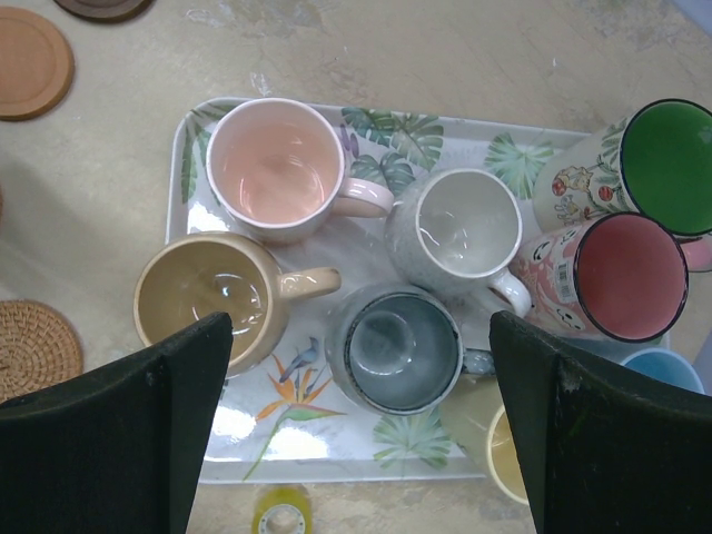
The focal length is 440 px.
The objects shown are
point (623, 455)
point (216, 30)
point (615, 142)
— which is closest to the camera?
point (623, 455)

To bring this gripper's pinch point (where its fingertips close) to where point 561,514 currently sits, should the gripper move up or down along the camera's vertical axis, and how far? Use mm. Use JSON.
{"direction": "down", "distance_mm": 39}

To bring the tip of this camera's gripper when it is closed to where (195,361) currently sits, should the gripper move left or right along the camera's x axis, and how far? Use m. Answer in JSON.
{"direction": "left", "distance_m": 0.045}

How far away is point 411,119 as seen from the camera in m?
0.38

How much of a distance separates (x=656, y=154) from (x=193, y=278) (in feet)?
1.26

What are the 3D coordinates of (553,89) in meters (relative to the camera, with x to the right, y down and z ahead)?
(0.186, -0.180, 0.425)

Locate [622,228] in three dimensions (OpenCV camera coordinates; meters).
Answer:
(0.180, -0.031, 0.302)

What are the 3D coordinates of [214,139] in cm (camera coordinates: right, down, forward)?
(-9.5, -8.4, 27.6)

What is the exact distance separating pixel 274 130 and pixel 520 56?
0.880ft

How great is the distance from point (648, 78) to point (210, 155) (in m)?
0.44

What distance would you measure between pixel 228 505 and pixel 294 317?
0.526 ft

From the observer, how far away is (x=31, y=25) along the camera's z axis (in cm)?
34.6

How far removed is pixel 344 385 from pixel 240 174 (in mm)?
176

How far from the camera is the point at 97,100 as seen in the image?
1.166ft

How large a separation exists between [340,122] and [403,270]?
0.15 m

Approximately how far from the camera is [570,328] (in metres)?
0.30

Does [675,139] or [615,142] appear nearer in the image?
[615,142]

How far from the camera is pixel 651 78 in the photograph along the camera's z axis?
1.458 feet

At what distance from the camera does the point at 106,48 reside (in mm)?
359

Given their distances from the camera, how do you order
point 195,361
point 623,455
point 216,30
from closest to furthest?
point 623,455 → point 195,361 → point 216,30

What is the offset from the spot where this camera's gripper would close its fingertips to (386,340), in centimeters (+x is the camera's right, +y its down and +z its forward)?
(2.0, 4.1, 21.3)

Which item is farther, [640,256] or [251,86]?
[251,86]

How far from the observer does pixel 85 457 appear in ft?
0.23

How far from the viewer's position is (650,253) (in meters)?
0.31

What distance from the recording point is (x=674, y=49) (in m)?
0.45

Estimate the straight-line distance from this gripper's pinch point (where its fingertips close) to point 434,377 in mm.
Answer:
191

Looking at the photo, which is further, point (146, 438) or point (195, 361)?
point (195, 361)
